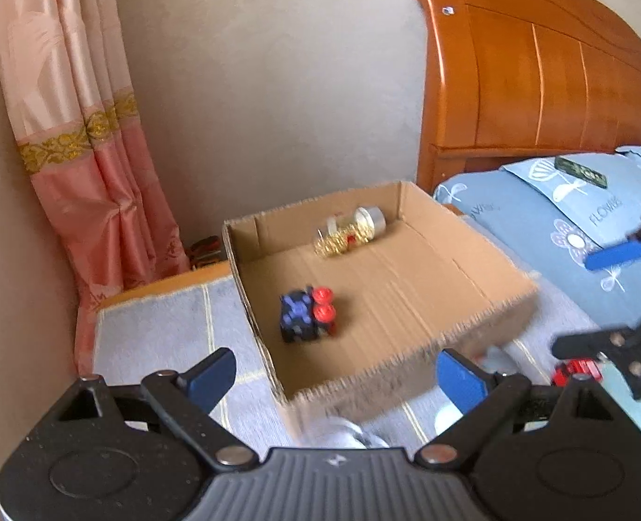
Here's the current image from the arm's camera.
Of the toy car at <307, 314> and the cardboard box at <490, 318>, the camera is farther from the toy car.
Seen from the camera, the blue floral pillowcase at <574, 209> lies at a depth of 25.9 in.
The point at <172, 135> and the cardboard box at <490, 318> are 32.5 in apart.
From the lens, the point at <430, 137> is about 32.6 in away.
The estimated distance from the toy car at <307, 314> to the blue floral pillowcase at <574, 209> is 28.4 in.
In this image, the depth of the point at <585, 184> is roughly 26.3 in.
